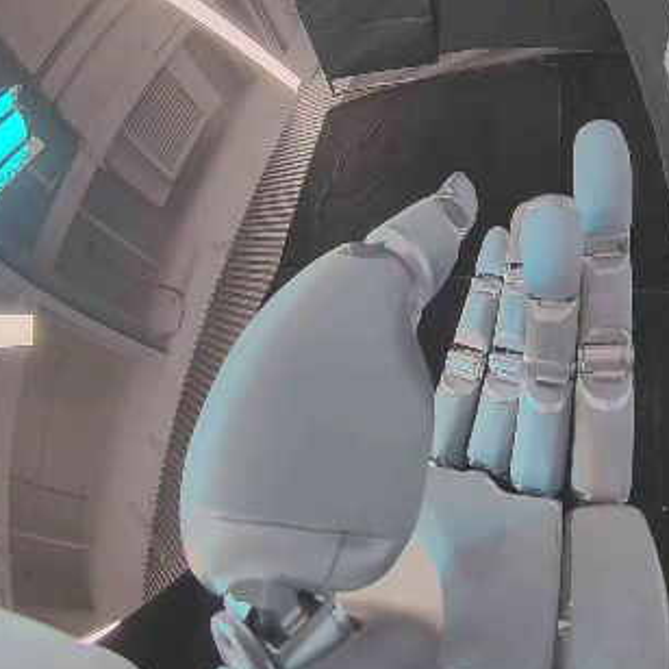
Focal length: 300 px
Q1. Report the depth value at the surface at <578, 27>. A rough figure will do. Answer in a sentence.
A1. The camera is separated from the surface at <578, 27> by 0.6 m.

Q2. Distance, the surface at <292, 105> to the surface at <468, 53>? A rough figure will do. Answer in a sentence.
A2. The direct distance between the surface at <292, 105> and the surface at <468, 53> works out to 1.1 m.

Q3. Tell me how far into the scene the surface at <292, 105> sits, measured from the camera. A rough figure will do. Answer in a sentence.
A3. The distance from the camera to the surface at <292, 105> is 1.6 m.

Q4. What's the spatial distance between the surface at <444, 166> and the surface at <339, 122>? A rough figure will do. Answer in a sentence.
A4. The Euclidean distance from the surface at <444, 166> to the surface at <339, 122> measures 0.6 m.

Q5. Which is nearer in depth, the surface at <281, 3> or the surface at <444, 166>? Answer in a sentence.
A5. Of the surface at <281, 3> and the surface at <444, 166>, nearest the camera position is the surface at <444, 166>.

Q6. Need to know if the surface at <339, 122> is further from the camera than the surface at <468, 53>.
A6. yes

